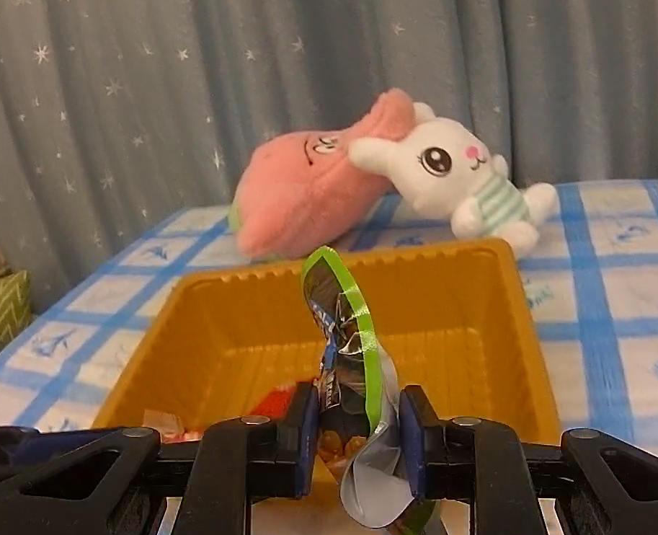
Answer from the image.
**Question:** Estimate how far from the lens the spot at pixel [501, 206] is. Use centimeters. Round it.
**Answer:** Approx. 47 centimeters.

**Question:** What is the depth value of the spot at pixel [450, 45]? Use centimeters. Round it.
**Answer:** Approx. 62 centimeters.

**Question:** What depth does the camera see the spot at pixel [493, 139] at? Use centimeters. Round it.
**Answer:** Approx. 69 centimeters.

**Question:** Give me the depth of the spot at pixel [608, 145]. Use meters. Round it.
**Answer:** Approx. 0.62 meters.

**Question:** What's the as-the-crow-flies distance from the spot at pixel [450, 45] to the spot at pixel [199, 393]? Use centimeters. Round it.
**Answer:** Approx. 50 centimeters.

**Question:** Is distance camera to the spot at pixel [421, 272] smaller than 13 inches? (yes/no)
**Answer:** No.

